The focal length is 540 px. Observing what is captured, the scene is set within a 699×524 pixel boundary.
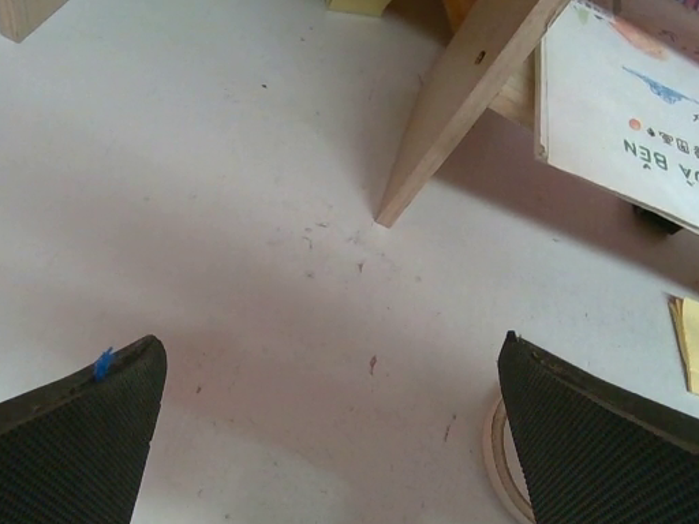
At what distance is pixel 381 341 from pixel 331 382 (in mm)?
42

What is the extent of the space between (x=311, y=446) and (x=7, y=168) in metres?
0.215

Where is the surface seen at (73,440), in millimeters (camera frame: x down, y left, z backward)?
(32, 50, -95)

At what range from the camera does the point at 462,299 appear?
35.0cm

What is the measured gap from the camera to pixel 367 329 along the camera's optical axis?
312mm

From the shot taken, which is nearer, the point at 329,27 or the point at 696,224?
the point at 696,224

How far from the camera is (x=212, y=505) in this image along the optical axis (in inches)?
9.28

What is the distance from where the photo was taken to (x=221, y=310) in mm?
284

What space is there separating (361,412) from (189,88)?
0.234 meters

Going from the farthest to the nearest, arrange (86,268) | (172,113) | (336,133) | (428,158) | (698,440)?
1. (336,133)
2. (172,113)
3. (428,158)
4. (86,268)
5. (698,440)

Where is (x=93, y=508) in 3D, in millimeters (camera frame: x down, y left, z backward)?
(49, 51, -102)

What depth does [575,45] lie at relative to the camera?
27.9 centimetres

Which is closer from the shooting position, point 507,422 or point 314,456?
point 314,456

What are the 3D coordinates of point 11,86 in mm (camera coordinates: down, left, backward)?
(-100, 193, -303)

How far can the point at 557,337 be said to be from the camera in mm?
365

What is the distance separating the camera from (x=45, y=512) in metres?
0.086

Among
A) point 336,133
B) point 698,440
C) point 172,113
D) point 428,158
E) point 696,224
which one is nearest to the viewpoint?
point 698,440

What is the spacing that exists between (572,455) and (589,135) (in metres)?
0.184

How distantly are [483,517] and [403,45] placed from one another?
370 mm

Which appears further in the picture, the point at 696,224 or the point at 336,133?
the point at 336,133

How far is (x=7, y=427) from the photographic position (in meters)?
0.081

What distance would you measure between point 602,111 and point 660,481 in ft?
0.736

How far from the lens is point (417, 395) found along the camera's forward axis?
303 mm
